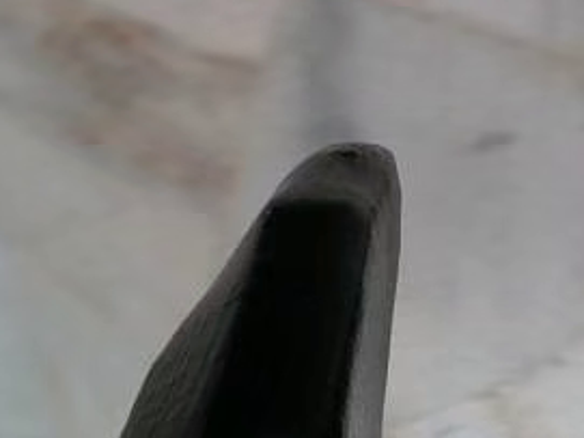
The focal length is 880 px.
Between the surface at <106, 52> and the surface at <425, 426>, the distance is 0.385 m.
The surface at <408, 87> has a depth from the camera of 0.636 m.
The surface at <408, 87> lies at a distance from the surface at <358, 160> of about 0.556 m.
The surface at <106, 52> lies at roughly 0.723 m from the camera.
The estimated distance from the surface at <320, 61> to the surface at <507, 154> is 0.157 m.
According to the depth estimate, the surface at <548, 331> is 0.636 m from the camera.
